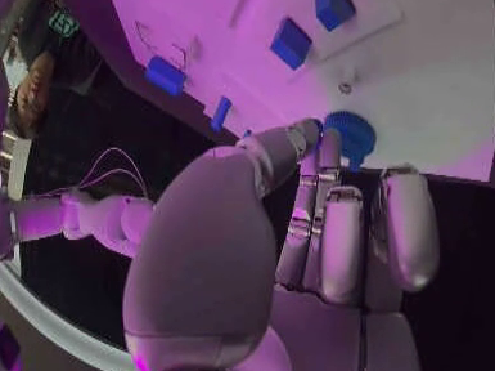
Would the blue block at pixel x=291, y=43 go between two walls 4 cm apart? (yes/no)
Yes.
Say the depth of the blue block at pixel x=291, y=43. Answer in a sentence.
From the lens, the blue block at pixel x=291, y=43 is about 9.3 cm away.
